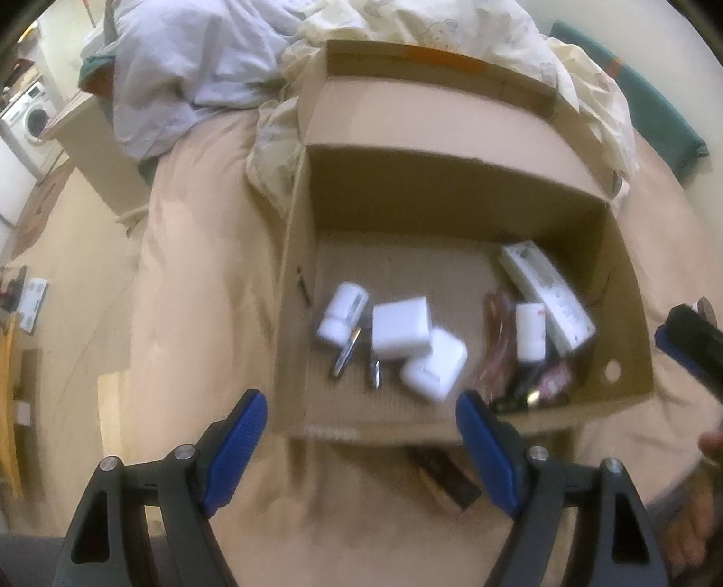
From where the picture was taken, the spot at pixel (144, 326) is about 24 centimeters away.
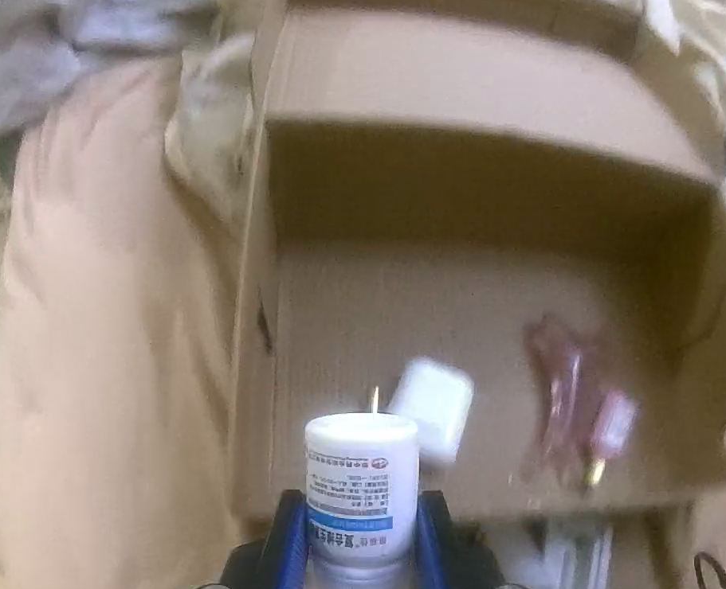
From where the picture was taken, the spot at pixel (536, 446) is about 27 centimeters away.
